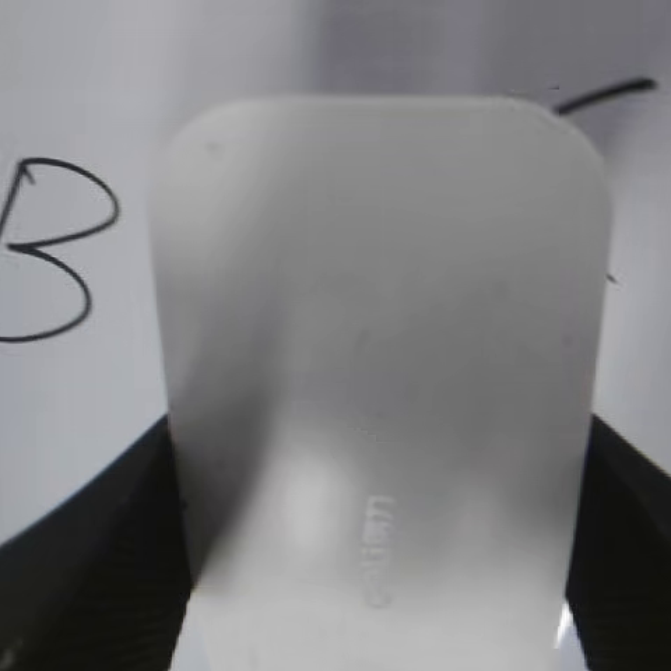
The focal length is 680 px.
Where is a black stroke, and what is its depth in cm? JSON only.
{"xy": [604, 95], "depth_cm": 17.0}
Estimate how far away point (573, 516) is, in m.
0.104
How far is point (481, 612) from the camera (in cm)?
11.4
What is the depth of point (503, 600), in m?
0.113
